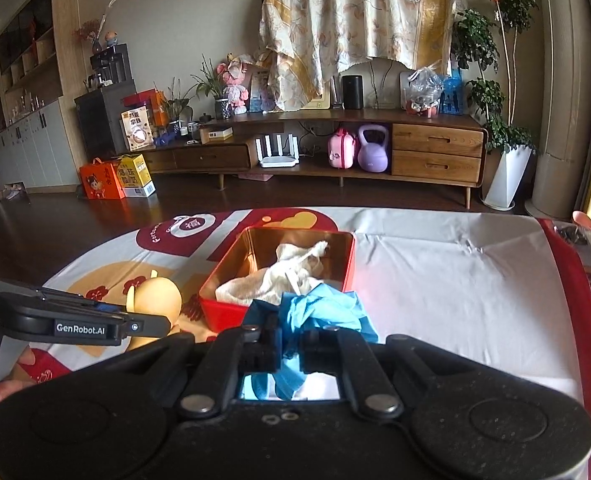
From the viewpoint of this photo, the surface at (386, 211) is 0.64 m away.
The distance from the camera to the surface at (321, 98) comes out to 1.73 m.
From the lens, the surface at (267, 196) is about 1.88 m away.
The surface at (438, 177) lies at roughly 1.53 m from the camera.
Relative to the camera, the surface at (37, 247) sits at a depth of 1.69 m.
Relative to the camera, the surface at (115, 213) is deeper than the surface at (368, 348) by 1.88 m.
The surface at (115, 213) and the surface at (321, 98) sit about 1.60 m from each other.
